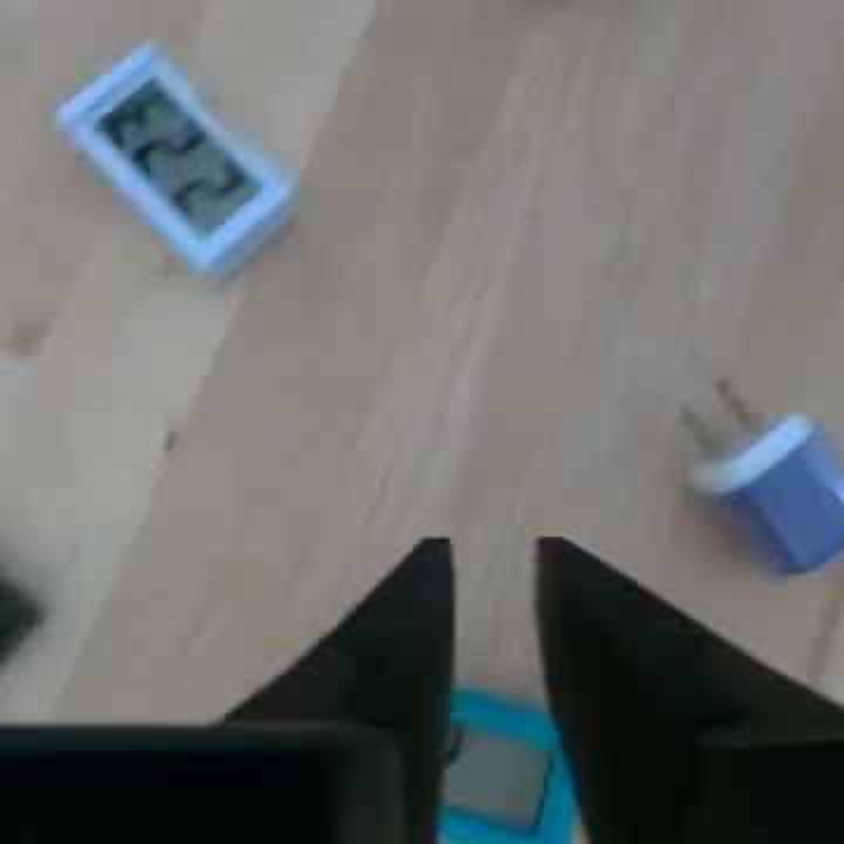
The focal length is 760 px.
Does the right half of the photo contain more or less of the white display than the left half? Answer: less
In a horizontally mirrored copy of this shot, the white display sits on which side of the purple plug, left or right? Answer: right
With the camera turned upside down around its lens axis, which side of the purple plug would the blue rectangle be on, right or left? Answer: right
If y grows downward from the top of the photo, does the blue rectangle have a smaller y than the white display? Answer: no
